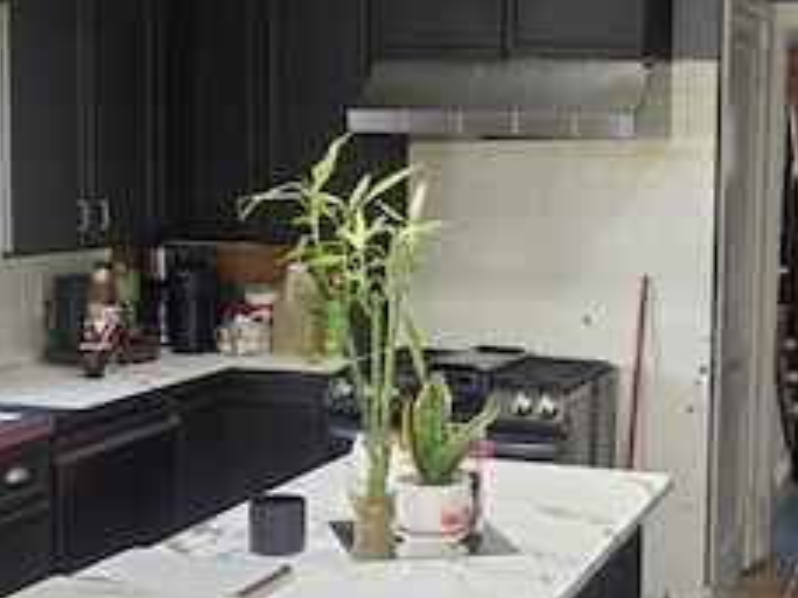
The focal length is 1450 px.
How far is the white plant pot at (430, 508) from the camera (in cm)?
245.3
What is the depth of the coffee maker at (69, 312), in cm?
460.7
